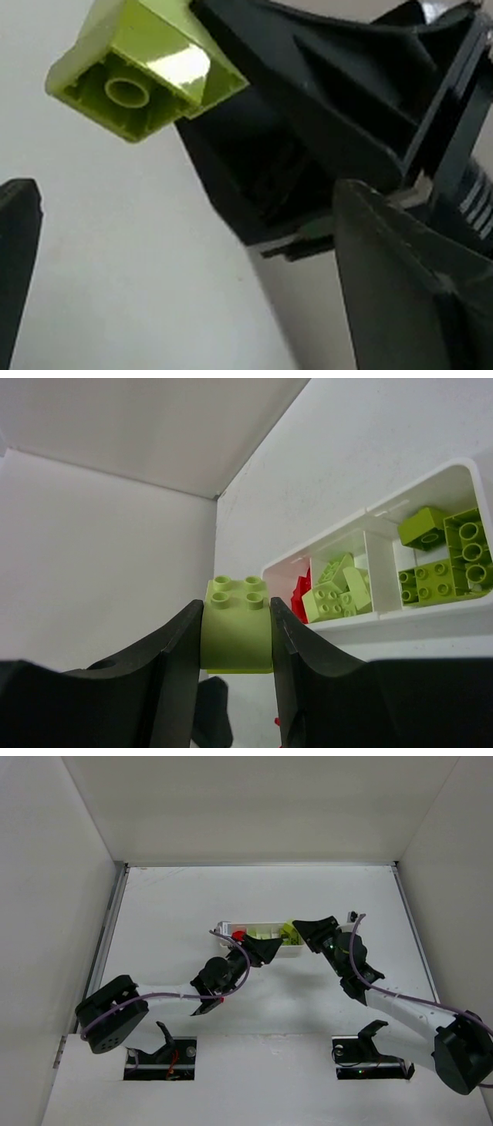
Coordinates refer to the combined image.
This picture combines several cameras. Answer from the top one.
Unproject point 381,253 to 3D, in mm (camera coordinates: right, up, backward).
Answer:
(21, -11, -110)

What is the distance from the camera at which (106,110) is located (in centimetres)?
19.9

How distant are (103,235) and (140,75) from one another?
1.021ft

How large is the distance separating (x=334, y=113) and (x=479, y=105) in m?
0.080

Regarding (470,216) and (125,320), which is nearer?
(470,216)

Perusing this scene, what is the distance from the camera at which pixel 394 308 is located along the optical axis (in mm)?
104

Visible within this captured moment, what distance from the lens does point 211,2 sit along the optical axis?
0.201 metres

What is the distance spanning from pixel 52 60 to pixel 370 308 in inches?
17.79

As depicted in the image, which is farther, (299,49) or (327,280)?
(327,280)

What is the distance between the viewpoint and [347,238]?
13.5 centimetres

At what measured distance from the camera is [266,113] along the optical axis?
0.843 ft

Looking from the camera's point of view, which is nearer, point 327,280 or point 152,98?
point 152,98

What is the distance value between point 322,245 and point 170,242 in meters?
0.341

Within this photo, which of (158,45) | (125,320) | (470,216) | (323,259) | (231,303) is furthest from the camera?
(323,259)

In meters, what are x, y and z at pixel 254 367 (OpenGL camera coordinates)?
(0.006, -0.158, -0.612)

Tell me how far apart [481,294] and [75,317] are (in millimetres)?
375

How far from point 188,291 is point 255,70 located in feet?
1.252

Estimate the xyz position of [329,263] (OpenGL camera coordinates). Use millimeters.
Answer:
(86, -81, -732)

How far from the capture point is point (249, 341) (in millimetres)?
625

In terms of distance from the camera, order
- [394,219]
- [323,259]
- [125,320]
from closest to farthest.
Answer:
[394,219]
[125,320]
[323,259]

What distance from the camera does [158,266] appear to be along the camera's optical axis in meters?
0.538

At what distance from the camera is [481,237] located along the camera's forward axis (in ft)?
0.823

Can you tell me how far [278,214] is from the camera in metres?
0.251
